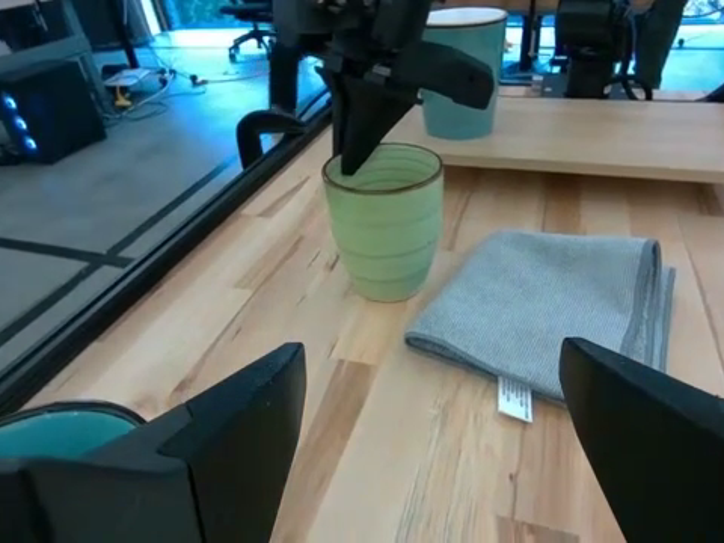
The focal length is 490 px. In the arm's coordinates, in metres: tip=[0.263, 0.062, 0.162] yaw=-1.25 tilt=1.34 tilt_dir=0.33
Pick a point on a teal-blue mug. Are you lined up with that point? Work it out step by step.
Teal-blue mug: at (26, 429)
Going straight down, the gripper lands: below the image
Error right in the image ≈ -0.164 m
Error up in the image ≈ 0.054 m
Image right, in the arm's axes = (cos(yaw), sin(yaw)) = (cos(-1.25), sin(-1.25)) = (0.315, -0.949)
Image up, in the arm's axes = (-sin(yaw), cos(yaw)) = (0.949, 0.315)
Move = error right × image right + error up × image up = -0.164 × (0.315, -0.949) + 0.054 × (0.949, 0.315) = (0.000, 0.173) m
New position = tip + move = (0.263, 0.062) + (0.000, 0.173) = (0.263, 0.235) m
Length of the move = √(0.000² + 0.173²) = 0.173 m
Lined up (within 0.02 m)? 0.173 ≥ 0.02, so no
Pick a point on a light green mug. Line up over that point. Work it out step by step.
Light green mug: at (383, 223)
Going straight down, the gripper lands: below the image
Error right in the image ≈ -0.014 m
Error up in the image ≈ 0.210 m
Image right, in the arm's axes = (cos(yaw), sin(yaw)) = (cos(-1.25), sin(-1.25)) = (0.315, -0.949)
Image up, in the arm's axes = (-sin(yaw), cos(yaw)) = (0.949, 0.315)
Move = error right × image right + error up × image up = -0.014 × (0.315, -0.949) + 0.210 × (0.949, 0.315) = (0.195, 0.079) m
New position = tip + move = (0.263, 0.062) + (0.195, 0.079) = (0.458, 0.141) m
Length of the move = √(0.195² + 0.079²) = 0.210 m
Lined up before the move (within 0.02 m)? 0.210 ≥ 0.02, so no
